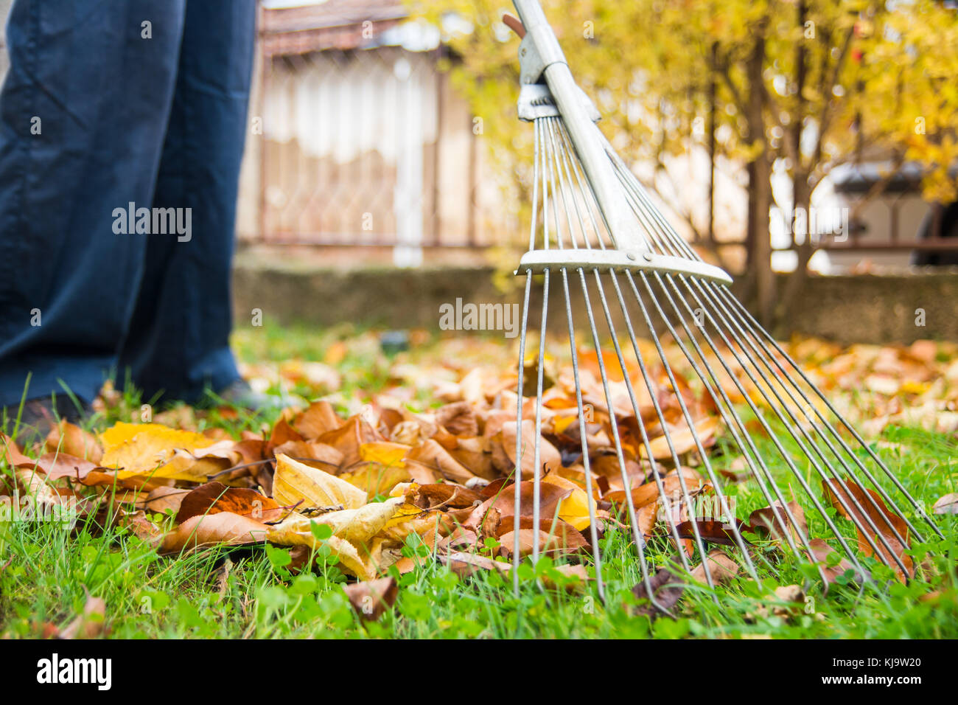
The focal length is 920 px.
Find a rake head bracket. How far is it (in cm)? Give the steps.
Location: (617, 263)
Opposite edges: (523, 257), (724, 271)
Size in the image = √((724 - 523)² + (271 - 257)²) = 201 px
Physical size ≈ 20.4 cm
Distance from the camera = focal length × physical size / size in the image = 920 × 20.4 / 201 = 93.4 cm
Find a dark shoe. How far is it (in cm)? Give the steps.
Location: (249, 398)
Opposite edges: (210, 393), (297, 404)
Size in the image = √((297 - 210)² + (404 - 393)²) = 88 px
Physical size ≈ 12.9 cm
Distance from the camera = focal length × physical size / size in the image = 920 × 12.9 / 88 = 134.9 cm
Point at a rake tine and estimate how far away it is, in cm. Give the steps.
Location: (585, 450)
Opposite edges: (562, 270), (603, 597)
Size in the image = √((603 - 562)² + (597 - 270)²) = 330 px
Physical size ≈ 26.8 cm
Distance from the camera = focal length × physical size / size in the image = 920 × 26.8 / 330 = 74.7 cm
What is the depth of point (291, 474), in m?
0.897
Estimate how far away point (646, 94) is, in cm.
201.1
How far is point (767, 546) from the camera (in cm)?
85.4
